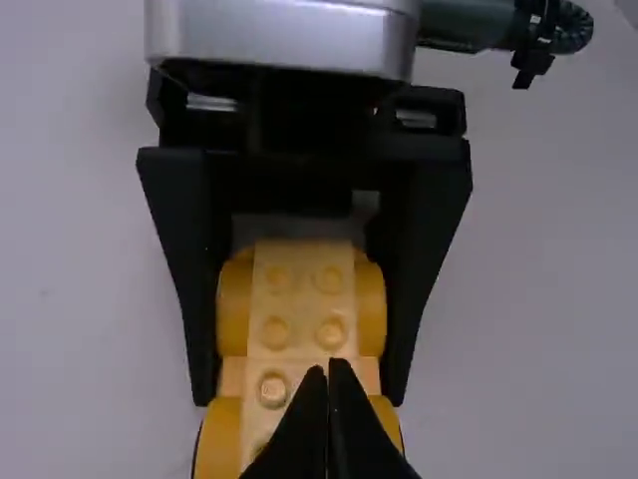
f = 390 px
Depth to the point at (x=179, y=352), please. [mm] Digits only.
145
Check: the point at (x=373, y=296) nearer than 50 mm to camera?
Nope.
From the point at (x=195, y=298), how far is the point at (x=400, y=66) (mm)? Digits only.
85
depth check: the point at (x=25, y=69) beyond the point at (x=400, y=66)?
Yep.
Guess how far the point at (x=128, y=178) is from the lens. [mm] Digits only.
187
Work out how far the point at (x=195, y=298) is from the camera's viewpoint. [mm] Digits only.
115
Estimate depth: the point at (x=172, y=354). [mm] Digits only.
145
